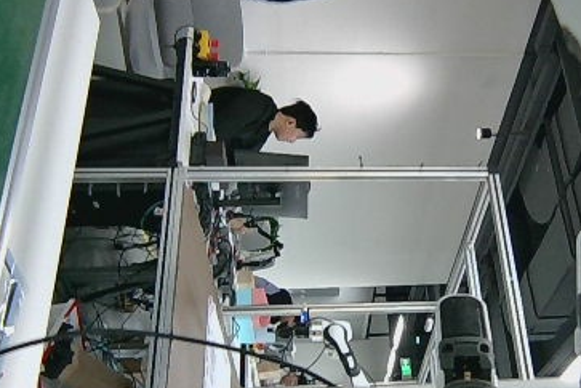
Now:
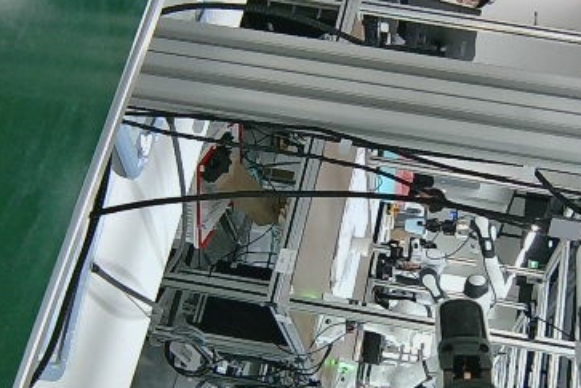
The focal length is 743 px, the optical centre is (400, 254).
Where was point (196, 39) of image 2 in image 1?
out of view
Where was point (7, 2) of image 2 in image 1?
out of view
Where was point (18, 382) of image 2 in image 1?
out of view
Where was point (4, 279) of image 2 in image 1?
out of view
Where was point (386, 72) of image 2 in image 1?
out of view
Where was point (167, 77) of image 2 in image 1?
out of view
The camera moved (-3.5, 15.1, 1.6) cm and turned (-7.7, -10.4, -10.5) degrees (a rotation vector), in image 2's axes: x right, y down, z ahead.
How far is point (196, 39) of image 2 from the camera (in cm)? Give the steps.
Match in image 1: out of view, so can't triangulate
Estimated depth ≈ 52.3 cm
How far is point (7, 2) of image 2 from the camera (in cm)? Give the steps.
Match in image 1: out of view, so can't triangulate
Estimated depth ≈ 23.7 cm
